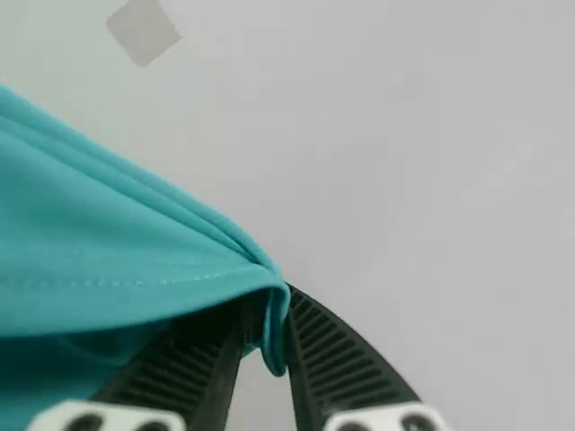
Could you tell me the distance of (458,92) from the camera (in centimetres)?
38.1

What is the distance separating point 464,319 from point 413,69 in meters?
0.245

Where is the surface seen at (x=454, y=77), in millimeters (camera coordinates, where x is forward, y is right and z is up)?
(382, 148, 130)

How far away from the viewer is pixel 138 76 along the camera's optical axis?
44.4 centimetres

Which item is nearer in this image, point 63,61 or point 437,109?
point 437,109

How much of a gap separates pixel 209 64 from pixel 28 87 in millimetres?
202

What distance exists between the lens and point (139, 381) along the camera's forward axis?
83mm

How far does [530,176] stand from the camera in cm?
37.1

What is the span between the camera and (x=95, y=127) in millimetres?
455

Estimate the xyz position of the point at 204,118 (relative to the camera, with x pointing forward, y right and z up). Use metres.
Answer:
(0.428, -0.097, 0.104)

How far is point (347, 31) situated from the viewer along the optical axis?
391 millimetres

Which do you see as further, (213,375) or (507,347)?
(507,347)

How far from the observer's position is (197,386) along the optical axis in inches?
3.32

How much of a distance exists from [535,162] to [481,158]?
1.84 inches

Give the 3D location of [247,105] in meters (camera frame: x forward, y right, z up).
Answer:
(0.417, -0.050, 0.114)

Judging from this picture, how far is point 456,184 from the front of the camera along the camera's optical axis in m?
0.384

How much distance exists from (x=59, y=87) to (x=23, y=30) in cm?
6.4

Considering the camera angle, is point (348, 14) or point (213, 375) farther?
point (348, 14)

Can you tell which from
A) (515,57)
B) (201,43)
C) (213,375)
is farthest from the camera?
(201,43)

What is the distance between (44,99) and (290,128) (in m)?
0.277

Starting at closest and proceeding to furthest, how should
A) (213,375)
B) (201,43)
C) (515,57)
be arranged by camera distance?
(213,375), (515,57), (201,43)

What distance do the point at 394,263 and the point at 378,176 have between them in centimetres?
8.7

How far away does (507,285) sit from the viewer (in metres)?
0.385
